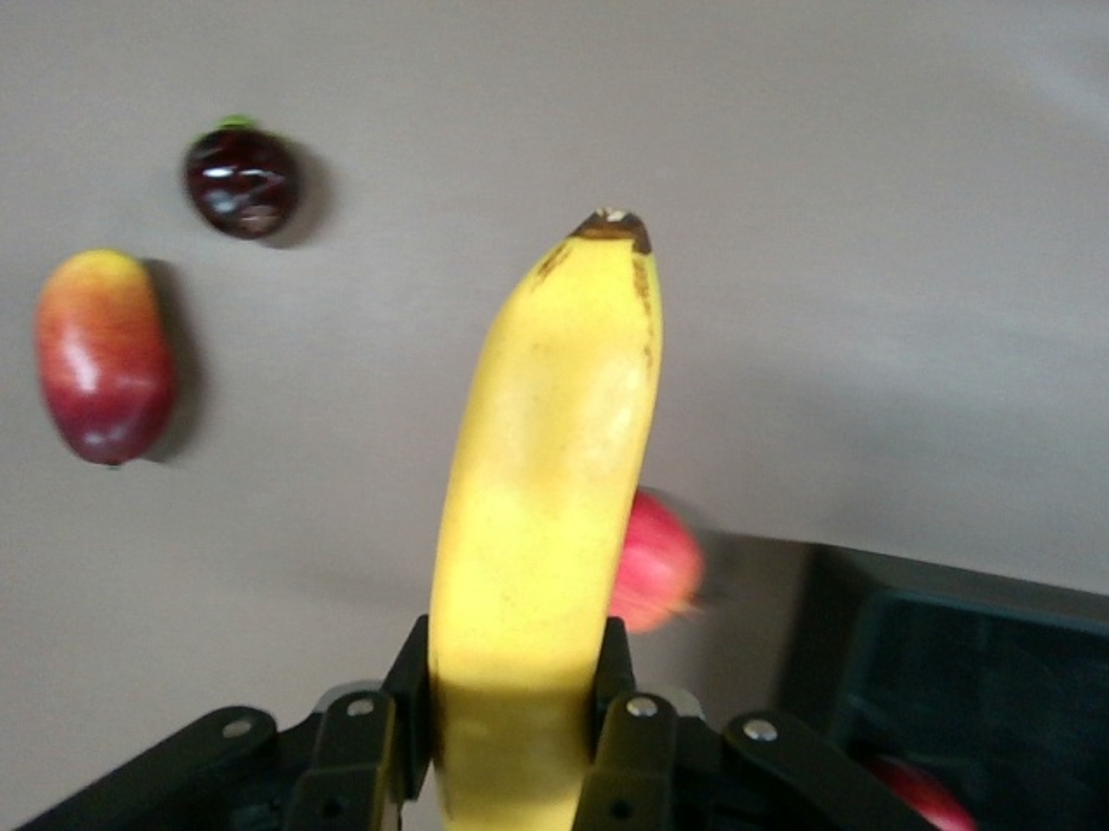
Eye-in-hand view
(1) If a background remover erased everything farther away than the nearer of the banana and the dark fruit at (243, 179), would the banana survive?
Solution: yes
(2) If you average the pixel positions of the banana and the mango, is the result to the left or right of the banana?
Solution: left
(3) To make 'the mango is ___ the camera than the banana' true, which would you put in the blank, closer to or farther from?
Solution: farther from
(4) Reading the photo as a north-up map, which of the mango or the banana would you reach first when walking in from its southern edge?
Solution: the banana
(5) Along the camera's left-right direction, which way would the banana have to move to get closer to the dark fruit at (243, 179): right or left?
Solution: left
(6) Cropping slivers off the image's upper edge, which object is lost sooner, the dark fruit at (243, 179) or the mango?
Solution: the dark fruit
